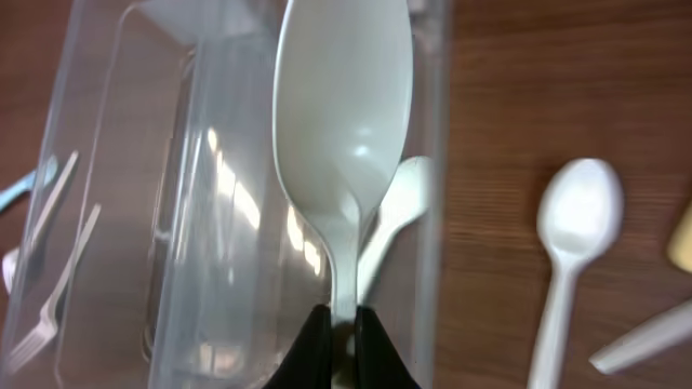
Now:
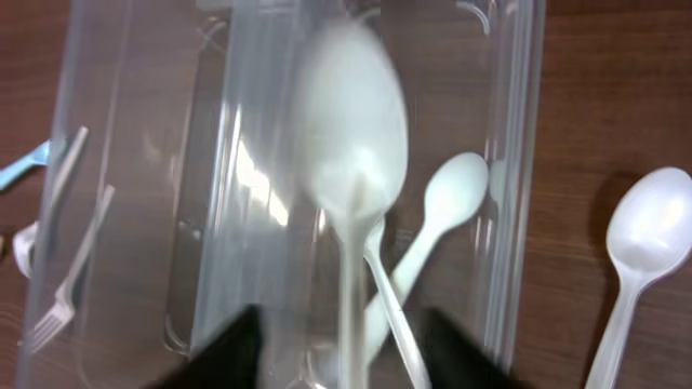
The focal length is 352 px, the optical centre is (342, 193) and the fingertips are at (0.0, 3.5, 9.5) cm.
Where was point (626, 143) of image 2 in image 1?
[551, 140]
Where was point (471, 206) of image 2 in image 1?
[423, 204]
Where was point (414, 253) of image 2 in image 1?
[371, 250]
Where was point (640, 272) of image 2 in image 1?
[574, 256]
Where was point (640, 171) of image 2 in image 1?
[561, 163]
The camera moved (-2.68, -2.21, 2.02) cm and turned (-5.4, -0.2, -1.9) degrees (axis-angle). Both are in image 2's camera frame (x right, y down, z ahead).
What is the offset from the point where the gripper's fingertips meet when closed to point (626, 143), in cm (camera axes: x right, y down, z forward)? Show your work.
Match in image 1: (551, 140)
Lens distortion: small
Corrected for the turn = (551, 140) rotated by (5.4, 0.2, 1.9) degrees = (559, 113)
Disparity in x = 559 - 626 = -67 px
Pixels from centre = 559 - 342 = 217 px
Depth = (focal length · move right - pixels from centre · move ahead) / disparity = (352 · (-2.68) - 217 · 2.02) / (-67) = (-943.36 - 438.34) / (-67) = -1381.7 / (-67) = 20.6 cm
Right of the camera ≈ 16.8 cm
Down from the camera ≈ -3.0 cm
From the fingertips = (right, down, depth) - fingertips = (16.8, -3.0, 20.6) - (0.0, 3.5, 9.5) = (16.8, -6.5, 11.1) cm
Between the fingers? no
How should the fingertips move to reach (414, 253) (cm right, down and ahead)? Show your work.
Match in image 1: (371, 250)
Lens distortion: small
Corrected for the turn = (371, 250) rotated by (5.4, 0.2, 1.9) degrees = (371, 217)
Disparity in x = 371 - 414 = -43 px
Pixels from centre = 371 - 342 = 29 px
Depth = (focal length · move right - pixels from centre · move ahead) / disparity = (352 · (-2.68) - 29 · 2.02) / (-43) = (-943.36 - 58.58) / (-43) = -1001.94 / (-43) = 23.3 cm
Right of the camera = (x - centre x) · depth / focal length = (414 - 342) · 23.3 / 352 = 4.8 cm
Down from the camera = (y - centre y) · depth / focal length = (253 - 193) · 23.3 / 352 = 4.0 cm
From the fingertips = (right, down, depth) - fingertips = (4.8, 4.0, 23.3) - (0.0, 3.5, 9.5) = (4.8, 0.5, 13.8) cm
Between the fingers? no
